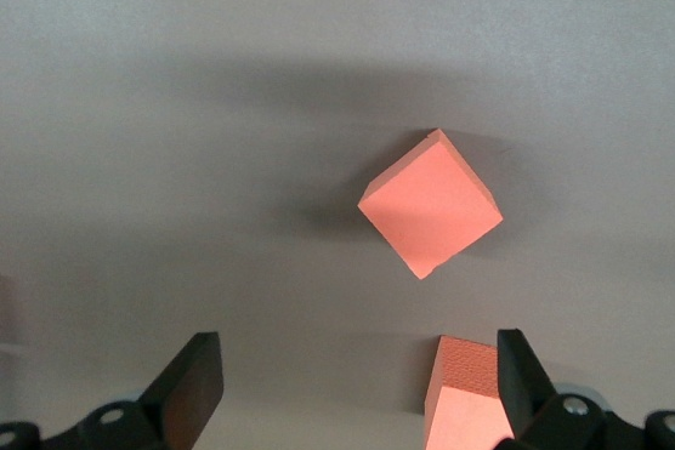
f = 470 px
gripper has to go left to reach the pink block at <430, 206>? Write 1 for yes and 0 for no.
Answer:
0
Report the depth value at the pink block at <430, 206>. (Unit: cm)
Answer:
Approx. 26.9 cm.
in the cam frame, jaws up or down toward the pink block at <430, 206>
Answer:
Up.
